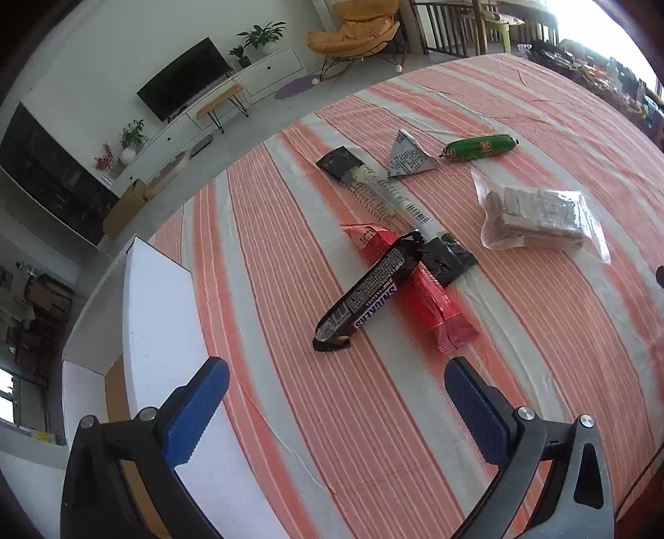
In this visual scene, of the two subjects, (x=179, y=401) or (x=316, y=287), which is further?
(x=316, y=287)

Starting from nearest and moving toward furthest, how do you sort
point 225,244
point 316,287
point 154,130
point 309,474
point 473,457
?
1. point 473,457
2. point 309,474
3. point 316,287
4. point 225,244
5. point 154,130

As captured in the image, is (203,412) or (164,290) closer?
(203,412)

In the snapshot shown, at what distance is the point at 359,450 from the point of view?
16.2 centimetres

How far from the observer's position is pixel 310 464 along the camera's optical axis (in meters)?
0.17

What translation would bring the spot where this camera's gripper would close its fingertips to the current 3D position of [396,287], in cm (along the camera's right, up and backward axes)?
(4.2, 3.3, -4.3)

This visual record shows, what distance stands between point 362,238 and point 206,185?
0.36m

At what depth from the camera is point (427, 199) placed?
0.23 m

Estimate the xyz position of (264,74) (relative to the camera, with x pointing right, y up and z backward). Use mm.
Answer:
(-692, 2039, -1776)

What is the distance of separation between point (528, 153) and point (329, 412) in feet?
1.16

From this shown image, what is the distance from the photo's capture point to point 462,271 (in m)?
0.19

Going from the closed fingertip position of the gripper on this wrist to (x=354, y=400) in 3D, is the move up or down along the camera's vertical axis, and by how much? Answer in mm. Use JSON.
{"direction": "down", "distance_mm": 54}

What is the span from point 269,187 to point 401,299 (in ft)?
0.80

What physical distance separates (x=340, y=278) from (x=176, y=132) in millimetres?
2735

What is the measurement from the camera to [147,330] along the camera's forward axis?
0.19m

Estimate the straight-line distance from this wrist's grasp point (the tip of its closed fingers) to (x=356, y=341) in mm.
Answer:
73

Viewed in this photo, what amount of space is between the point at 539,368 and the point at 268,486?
243 mm

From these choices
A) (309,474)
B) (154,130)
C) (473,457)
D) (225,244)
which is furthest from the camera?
(154,130)

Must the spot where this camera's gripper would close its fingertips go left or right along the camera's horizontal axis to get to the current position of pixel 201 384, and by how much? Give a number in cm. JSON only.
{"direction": "left", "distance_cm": 5.2}

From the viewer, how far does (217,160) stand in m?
1.68

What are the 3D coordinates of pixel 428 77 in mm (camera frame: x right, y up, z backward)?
(178, 402, -347)

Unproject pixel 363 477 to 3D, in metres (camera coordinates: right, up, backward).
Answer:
(0.021, -0.144, -0.152)

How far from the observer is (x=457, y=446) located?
140 mm

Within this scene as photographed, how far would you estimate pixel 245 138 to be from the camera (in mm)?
1654

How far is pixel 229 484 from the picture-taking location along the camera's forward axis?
0.487ft

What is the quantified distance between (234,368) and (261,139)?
70.03 inches

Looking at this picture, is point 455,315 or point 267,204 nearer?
point 455,315
